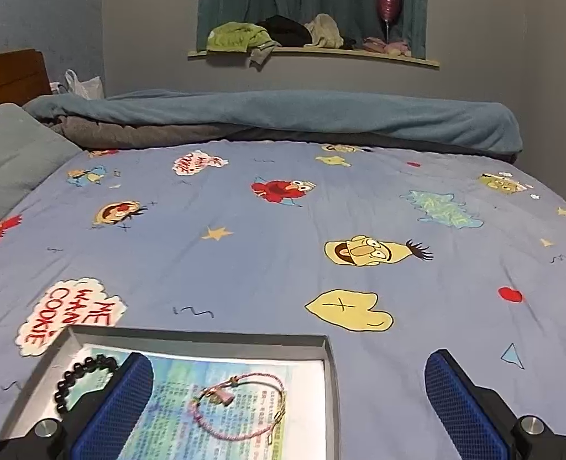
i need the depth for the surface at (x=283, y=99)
About 106.1 cm
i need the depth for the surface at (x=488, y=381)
About 26.7 cm
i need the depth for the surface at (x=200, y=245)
About 52.3 cm
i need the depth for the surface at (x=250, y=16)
About 225.2 cm
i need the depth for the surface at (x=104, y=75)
About 201.8 cm
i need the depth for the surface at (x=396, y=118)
About 100.0 cm
